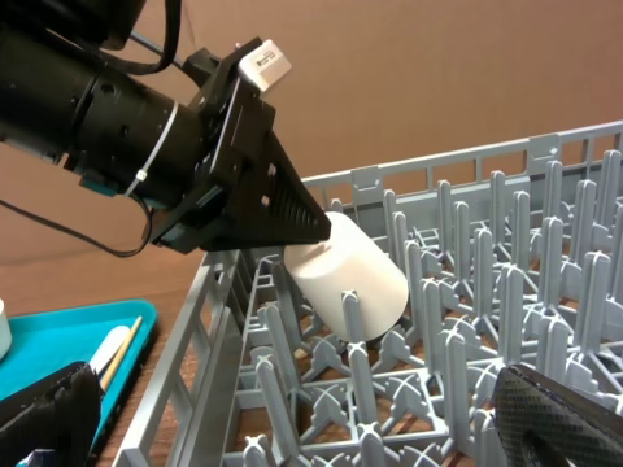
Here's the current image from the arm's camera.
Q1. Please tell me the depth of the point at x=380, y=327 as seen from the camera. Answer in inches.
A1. approx. 12.2 inches

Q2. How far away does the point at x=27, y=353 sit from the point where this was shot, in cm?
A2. approx. 43.5 centimeters

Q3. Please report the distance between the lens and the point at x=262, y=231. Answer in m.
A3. approx. 0.233 meters

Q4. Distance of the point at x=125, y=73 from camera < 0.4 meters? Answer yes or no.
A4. yes

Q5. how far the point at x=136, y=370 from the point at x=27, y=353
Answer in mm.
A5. approx. 148 millimeters

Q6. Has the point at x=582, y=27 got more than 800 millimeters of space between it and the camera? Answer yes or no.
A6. no

